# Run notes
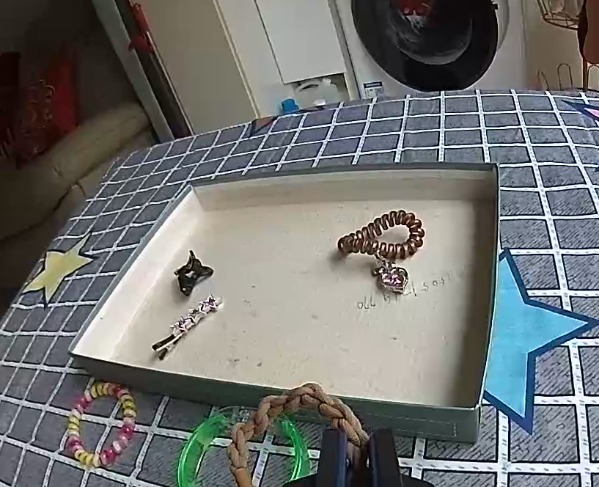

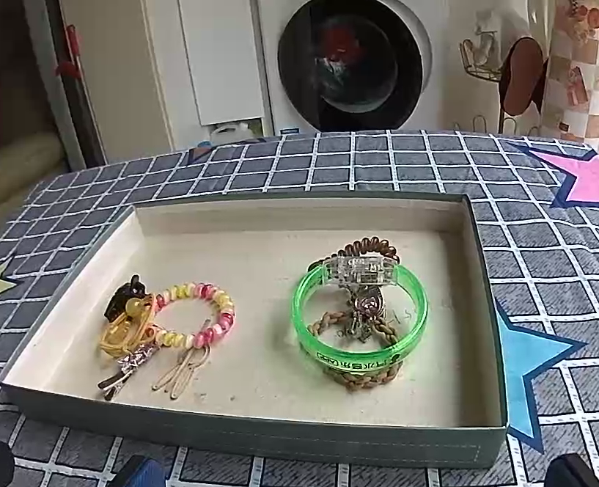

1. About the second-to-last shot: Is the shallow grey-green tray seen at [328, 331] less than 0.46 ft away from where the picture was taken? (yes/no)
No.
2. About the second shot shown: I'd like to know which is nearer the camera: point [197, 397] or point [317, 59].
point [197, 397]
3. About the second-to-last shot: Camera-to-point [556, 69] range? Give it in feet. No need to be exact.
4
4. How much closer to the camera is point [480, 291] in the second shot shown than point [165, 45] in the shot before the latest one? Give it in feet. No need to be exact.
3
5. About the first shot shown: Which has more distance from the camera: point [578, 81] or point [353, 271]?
point [578, 81]
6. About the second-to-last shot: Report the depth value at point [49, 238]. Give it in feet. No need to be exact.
4
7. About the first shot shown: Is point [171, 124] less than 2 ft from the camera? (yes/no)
No.
